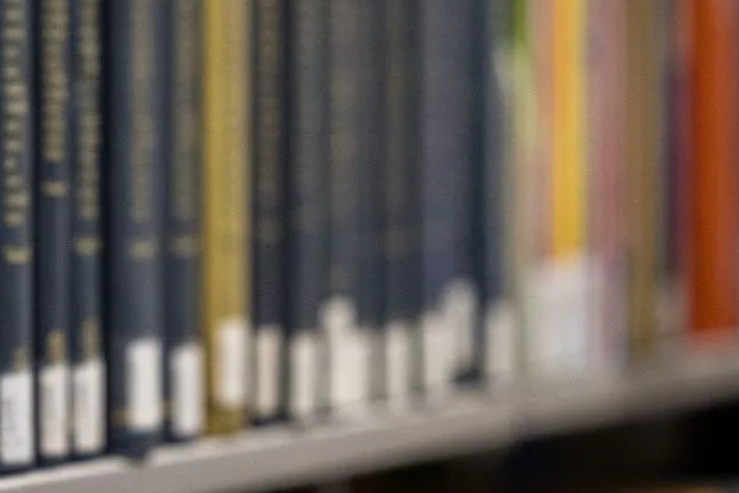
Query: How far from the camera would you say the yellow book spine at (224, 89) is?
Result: ~31.2 in
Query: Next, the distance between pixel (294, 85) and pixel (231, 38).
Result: ~1.3 in
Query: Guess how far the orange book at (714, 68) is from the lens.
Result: ~37.7 in
